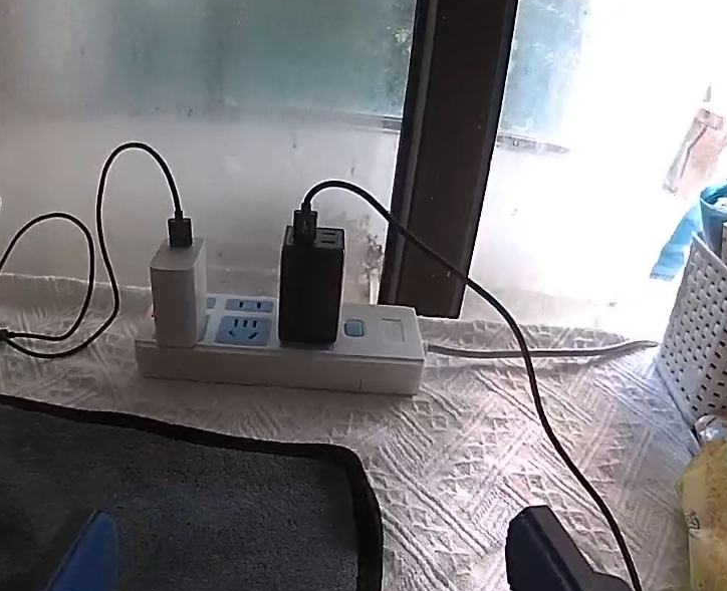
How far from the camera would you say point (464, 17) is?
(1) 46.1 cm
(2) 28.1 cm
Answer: 1
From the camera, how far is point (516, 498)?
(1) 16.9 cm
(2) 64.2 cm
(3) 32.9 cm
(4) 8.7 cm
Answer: 3
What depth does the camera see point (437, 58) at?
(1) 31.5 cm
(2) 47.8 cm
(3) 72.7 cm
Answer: 2
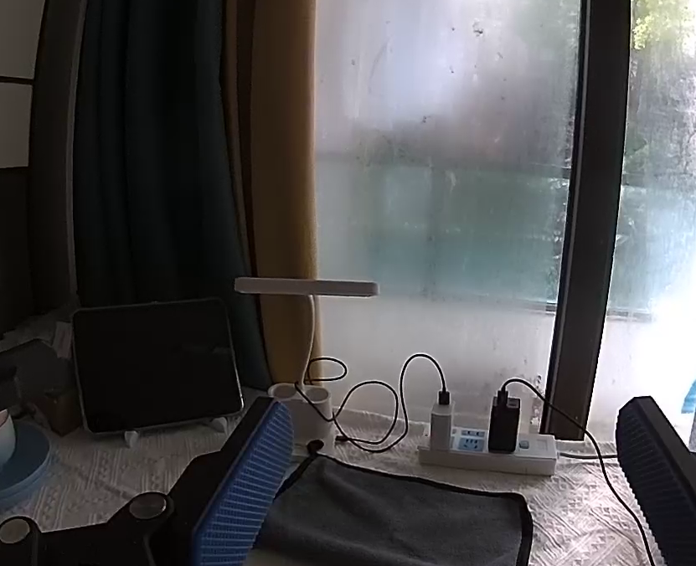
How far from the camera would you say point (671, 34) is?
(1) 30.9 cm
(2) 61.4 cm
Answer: 2
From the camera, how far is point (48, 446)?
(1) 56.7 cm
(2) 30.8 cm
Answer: 1
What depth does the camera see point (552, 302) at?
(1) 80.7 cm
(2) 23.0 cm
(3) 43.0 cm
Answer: 1
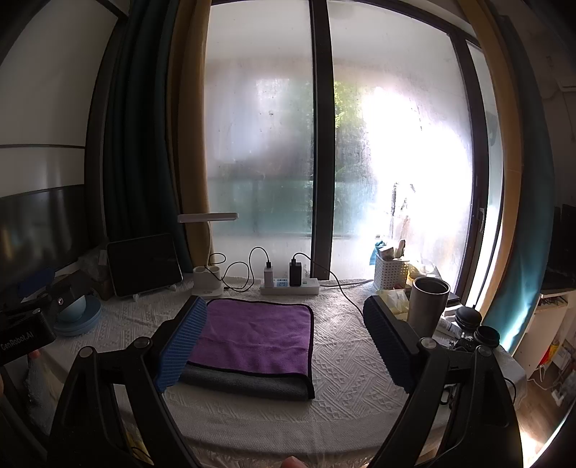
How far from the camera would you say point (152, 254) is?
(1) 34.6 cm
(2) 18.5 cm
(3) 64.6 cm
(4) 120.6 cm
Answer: 3
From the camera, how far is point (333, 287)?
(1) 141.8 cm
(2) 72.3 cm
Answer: 2
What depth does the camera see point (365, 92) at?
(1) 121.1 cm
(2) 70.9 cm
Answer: 2
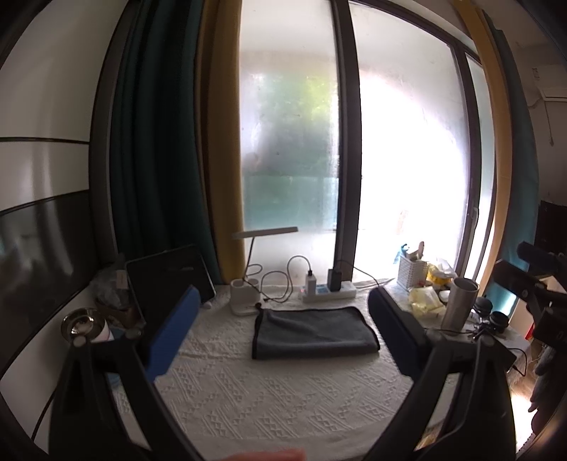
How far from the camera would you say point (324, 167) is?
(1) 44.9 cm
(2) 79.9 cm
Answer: 2
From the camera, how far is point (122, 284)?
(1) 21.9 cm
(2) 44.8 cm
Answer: 2
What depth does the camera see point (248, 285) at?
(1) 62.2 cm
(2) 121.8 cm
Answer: 1
